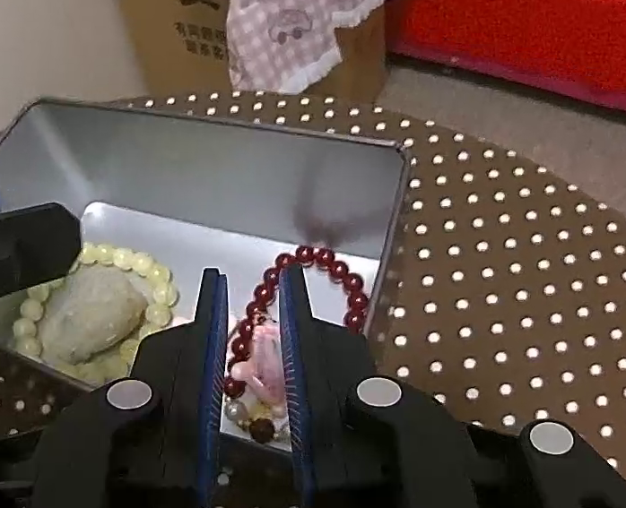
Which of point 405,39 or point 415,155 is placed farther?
point 405,39

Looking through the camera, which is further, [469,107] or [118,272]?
[469,107]

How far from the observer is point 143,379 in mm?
90

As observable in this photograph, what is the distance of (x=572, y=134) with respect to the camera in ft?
3.866

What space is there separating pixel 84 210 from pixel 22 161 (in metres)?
0.049

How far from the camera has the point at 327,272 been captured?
0.703ft

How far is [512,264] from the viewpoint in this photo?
21.3 cm

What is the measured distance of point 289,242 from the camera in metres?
0.222

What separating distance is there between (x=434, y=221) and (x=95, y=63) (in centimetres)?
101.1

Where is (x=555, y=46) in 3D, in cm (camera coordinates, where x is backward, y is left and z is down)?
(-106.3, -54.1, -42.4)

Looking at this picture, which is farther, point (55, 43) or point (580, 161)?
point (580, 161)

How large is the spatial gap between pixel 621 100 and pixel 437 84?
1.513 ft

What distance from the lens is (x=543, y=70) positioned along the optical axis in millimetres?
1131

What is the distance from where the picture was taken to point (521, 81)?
118.9cm

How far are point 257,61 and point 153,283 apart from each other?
1.899 ft

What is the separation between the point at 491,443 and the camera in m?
0.079

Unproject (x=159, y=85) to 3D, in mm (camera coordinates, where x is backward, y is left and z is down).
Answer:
(-1161, 342, -372)

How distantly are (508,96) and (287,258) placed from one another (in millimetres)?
1212

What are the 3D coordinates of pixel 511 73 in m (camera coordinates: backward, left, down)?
(-1.179, -0.470, -0.397)

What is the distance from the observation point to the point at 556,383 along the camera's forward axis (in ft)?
0.603

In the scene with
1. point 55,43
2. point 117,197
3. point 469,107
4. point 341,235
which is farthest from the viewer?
point 469,107

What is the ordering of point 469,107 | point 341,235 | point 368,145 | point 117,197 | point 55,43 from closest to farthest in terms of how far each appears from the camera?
1. point 368,145
2. point 341,235
3. point 117,197
4. point 55,43
5. point 469,107

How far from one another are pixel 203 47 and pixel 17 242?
0.973m
